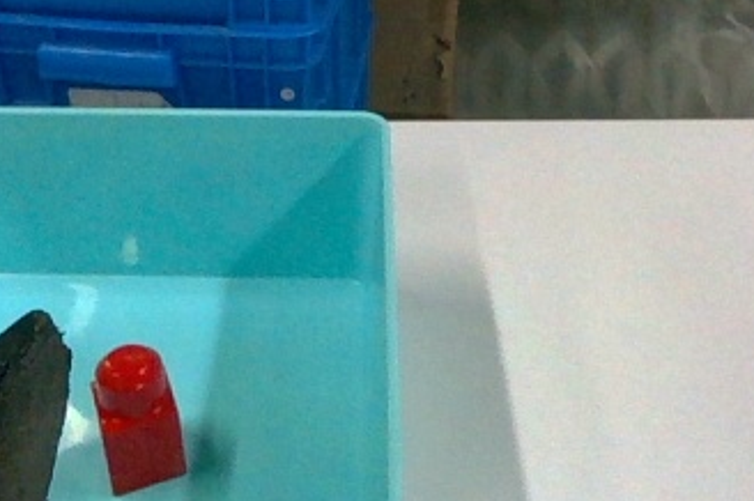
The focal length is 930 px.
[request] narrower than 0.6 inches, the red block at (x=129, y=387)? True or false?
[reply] false
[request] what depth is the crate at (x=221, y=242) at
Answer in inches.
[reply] I'd estimate 19.1 inches.
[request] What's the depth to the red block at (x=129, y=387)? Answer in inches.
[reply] Depth: 14.1 inches.
